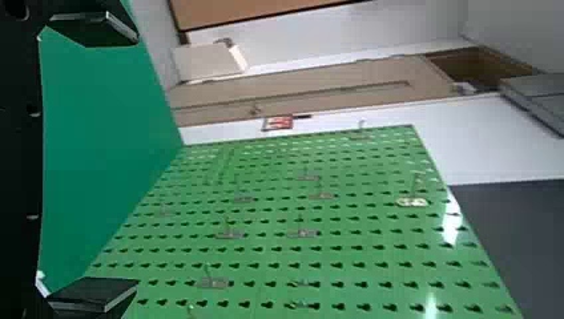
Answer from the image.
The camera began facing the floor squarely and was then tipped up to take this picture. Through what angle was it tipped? 61 deg
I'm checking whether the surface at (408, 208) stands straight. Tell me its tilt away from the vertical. 84 deg
